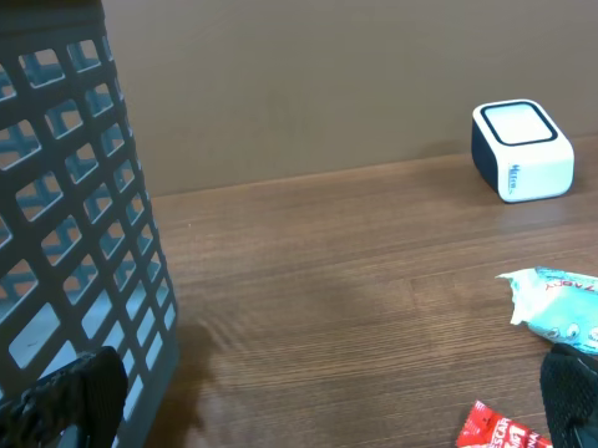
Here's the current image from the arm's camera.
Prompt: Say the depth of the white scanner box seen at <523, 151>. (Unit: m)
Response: Its depth is about 0.433 m.

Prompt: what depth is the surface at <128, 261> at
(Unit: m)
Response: About 0.268 m from the camera.

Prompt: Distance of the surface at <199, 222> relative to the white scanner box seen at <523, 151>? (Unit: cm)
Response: approx 40.9 cm

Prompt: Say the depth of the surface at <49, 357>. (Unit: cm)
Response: Depth: 17.9 cm.

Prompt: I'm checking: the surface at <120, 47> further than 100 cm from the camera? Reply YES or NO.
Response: NO.

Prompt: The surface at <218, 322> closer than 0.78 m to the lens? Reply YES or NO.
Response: YES.

